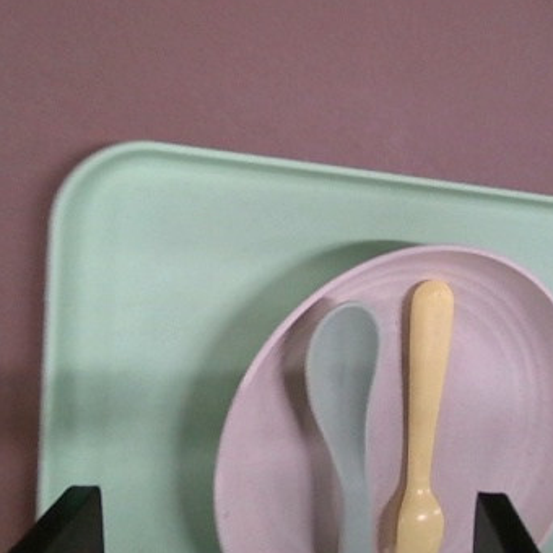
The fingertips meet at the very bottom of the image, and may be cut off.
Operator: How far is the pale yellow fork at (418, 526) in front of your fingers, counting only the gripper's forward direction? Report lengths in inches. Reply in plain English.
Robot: Depth-wise, along the approach, the pale yellow fork at (418, 526) lies in front of the fingers by 5.4 inches.
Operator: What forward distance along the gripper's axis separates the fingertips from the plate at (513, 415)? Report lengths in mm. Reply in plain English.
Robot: Counting only the direction the gripper points, the plate at (513, 415) is ahead of the jaw tips by 162 millimetres.
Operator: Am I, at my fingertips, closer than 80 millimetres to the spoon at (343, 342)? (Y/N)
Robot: N
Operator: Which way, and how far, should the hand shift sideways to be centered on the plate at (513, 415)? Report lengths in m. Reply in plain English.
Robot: Centering the tool tip on the plate at (513, 415) calls for a sideways translation of 0.106 metres to the right.
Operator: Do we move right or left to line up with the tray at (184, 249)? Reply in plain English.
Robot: The tray at (184, 249) is positioned to the gripper's left.
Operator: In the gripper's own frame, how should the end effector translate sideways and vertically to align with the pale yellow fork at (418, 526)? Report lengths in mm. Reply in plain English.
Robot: To line the gripper up with the pale yellow fork at (418, 526) in its own frame, it should move 54 millimetres to the right and 66 millimetres down.
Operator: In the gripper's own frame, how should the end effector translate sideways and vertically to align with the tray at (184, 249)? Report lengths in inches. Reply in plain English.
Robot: The in-plane displacement from the gripper axis to the tray at (184, 249) amounts to 1.8 inches to the left and 2.7 inches up.
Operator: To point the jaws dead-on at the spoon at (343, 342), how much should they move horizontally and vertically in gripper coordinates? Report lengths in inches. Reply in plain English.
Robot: To center the spoon at (343, 342) on the tool axis, the gripper moves 0.6 inches to the right and 1.2 inches up.
